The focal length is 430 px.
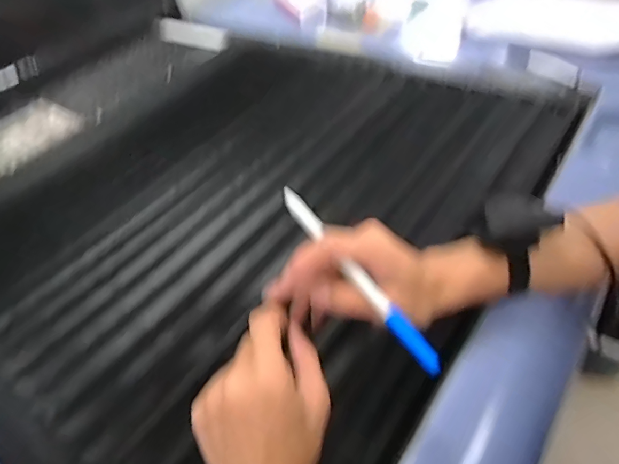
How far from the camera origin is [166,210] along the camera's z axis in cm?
59.1

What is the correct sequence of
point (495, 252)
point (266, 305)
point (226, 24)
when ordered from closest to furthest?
point (266, 305) → point (495, 252) → point (226, 24)

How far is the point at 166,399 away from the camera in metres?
0.416

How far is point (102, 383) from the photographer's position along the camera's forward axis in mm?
425

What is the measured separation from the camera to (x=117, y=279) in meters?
0.517

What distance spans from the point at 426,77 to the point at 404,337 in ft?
1.928

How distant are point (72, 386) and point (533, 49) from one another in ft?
2.570

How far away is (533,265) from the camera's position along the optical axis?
1.237 feet

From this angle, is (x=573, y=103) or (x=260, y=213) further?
(x=573, y=103)

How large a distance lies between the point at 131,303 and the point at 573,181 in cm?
57.0

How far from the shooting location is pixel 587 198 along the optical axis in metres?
0.544

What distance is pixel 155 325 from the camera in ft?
1.563

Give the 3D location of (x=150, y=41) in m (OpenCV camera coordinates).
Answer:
(-0.374, -0.448, 1.010)

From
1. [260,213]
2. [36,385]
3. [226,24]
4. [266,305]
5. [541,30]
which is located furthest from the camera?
[226,24]

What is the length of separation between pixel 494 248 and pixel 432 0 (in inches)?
32.86

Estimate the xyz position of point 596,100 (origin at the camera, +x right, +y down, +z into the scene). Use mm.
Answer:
(414, -189, 617)

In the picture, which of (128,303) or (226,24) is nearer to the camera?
(128,303)

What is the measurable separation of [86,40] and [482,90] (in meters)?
0.862

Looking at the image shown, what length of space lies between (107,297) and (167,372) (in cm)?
13.0

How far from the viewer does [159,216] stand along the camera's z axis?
58.3 centimetres

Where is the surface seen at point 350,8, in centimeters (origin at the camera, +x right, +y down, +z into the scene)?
(9.3, -50.4, 97.0)

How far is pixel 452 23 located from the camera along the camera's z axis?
0.966 metres

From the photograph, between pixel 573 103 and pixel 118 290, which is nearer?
pixel 118 290
